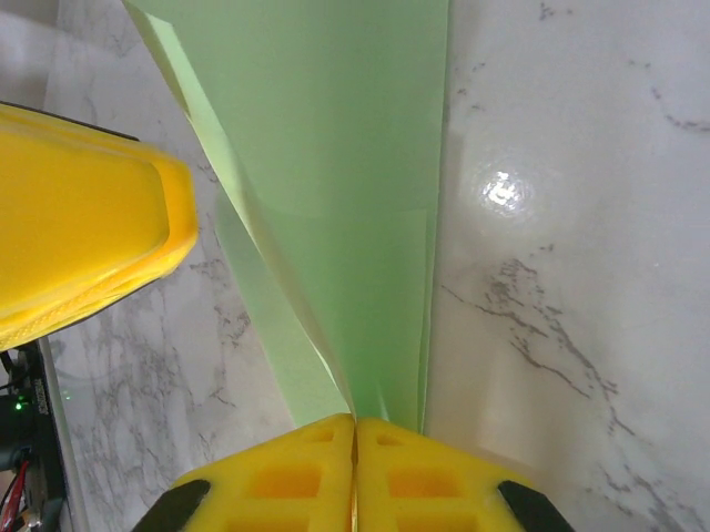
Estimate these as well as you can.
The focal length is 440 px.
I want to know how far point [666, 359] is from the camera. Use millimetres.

61mm.

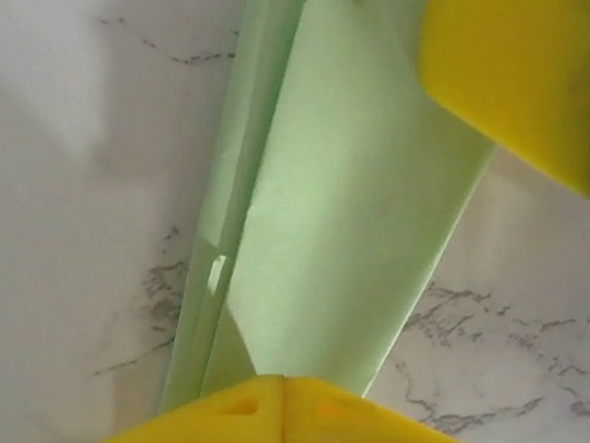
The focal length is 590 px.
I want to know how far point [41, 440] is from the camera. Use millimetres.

78mm.

